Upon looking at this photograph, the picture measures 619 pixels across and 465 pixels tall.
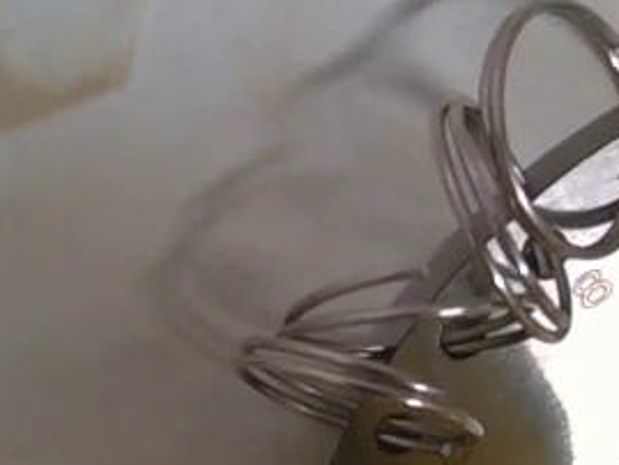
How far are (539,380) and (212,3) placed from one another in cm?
4.8

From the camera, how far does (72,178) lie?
0.086 m

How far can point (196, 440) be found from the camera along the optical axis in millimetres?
90

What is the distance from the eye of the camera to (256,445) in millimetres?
91

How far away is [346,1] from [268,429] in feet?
0.138

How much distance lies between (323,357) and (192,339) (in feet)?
0.043

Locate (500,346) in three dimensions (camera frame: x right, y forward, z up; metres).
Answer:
(0.019, 0.089, -0.011)

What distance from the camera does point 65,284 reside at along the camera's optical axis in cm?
8.8

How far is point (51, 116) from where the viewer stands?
0.280 feet

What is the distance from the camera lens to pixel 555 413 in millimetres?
91

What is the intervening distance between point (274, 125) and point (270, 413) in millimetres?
28

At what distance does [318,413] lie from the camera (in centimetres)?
9.0

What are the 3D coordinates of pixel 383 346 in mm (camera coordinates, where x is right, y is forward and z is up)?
(7, 89, -11)

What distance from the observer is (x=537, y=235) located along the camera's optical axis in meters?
0.088

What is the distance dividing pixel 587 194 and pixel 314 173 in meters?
0.027

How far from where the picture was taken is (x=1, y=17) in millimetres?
84

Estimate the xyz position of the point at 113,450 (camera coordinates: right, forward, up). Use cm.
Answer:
(-2.0, 9.0, -2.2)
